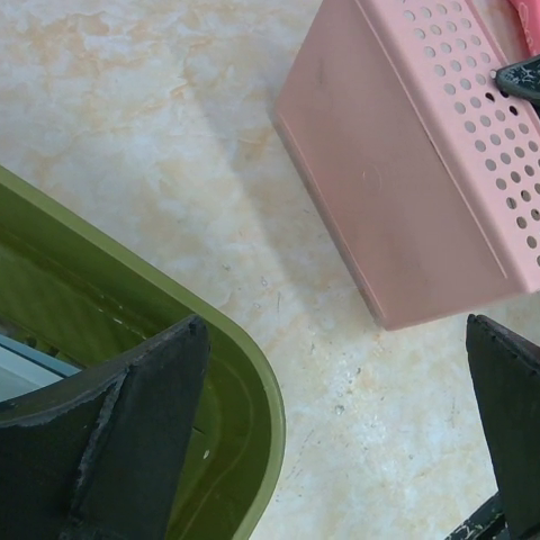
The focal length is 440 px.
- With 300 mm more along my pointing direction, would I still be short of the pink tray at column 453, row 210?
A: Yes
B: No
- B
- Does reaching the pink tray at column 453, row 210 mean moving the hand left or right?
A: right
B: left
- A
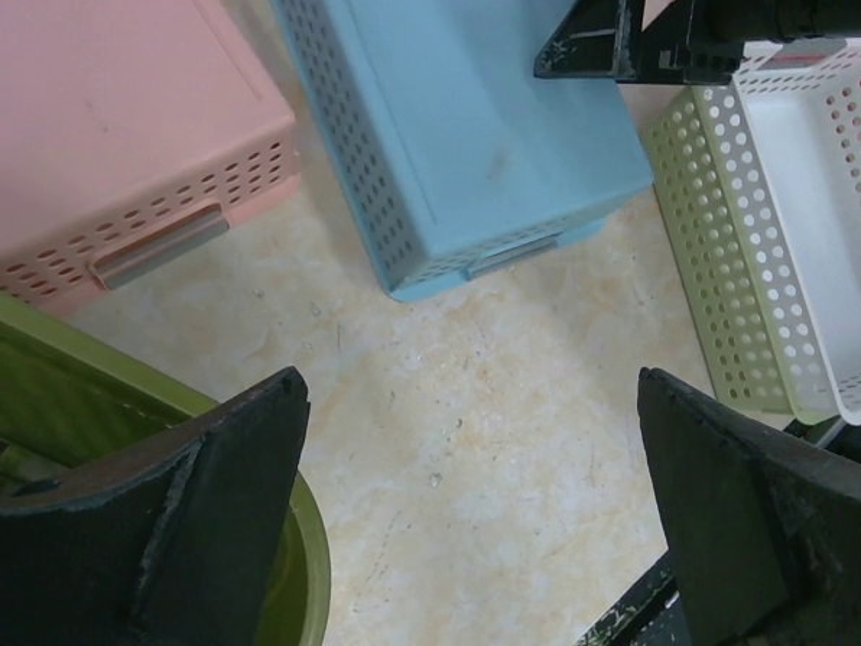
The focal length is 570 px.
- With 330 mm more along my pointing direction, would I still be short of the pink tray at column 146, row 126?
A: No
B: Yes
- A
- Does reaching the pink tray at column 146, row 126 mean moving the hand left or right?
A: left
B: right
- A
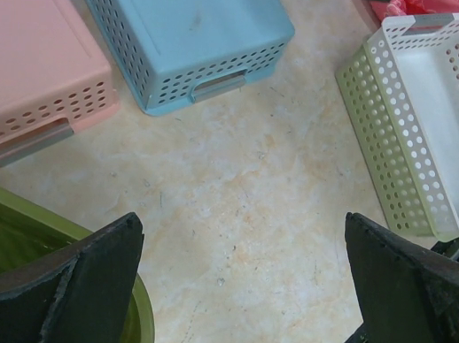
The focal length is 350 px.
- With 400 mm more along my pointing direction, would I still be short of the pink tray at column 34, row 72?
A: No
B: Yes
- A
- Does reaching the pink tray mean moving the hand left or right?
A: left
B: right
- A
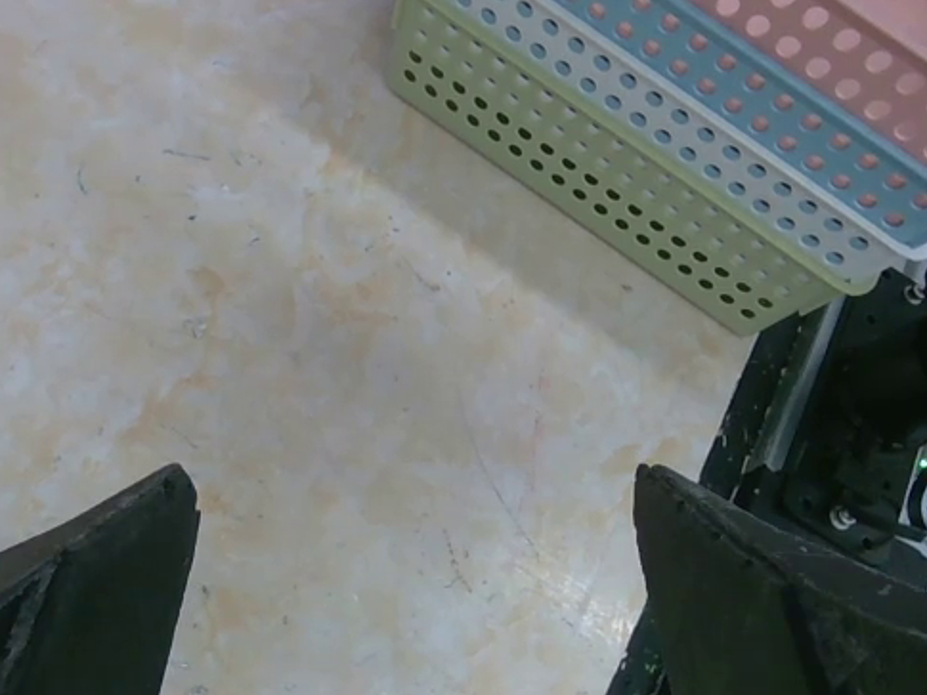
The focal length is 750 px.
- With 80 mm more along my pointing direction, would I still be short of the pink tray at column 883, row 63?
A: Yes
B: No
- A
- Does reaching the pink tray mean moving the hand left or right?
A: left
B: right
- B
